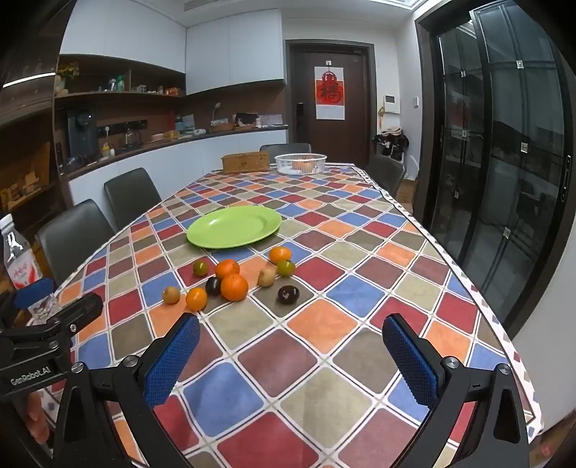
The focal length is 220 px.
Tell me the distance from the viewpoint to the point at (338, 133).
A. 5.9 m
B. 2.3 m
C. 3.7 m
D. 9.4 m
B
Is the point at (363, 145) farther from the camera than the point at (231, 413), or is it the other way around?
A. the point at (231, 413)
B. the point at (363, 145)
B
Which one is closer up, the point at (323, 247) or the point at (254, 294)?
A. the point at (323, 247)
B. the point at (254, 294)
B
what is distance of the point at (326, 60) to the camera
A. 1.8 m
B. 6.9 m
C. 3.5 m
A
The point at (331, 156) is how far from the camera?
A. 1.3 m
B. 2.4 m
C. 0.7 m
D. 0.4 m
B
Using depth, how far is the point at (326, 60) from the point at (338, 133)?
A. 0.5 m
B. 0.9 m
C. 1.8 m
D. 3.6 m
B
